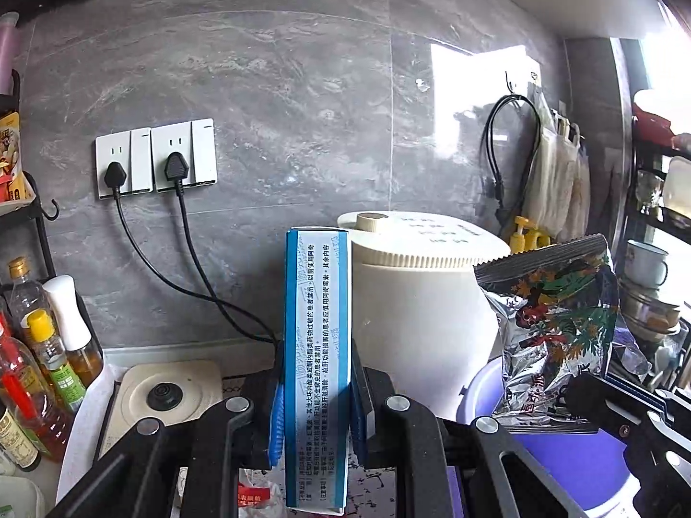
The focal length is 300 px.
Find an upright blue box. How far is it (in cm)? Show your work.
Pixel: (318, 361)
Opposite edges: (283, 370), (351, 372)
Apparent size = sqrt((351 - 283)^2 + (372 - 370)^2) = 68 px
Physical size: about 2.2 cm
Distance from the camera = focal length * physical size / apparent size = 300 * 2.2 / 68 = 9.7 cm
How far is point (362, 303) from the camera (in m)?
0.263
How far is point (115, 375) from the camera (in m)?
0.402
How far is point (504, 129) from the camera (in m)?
0.444
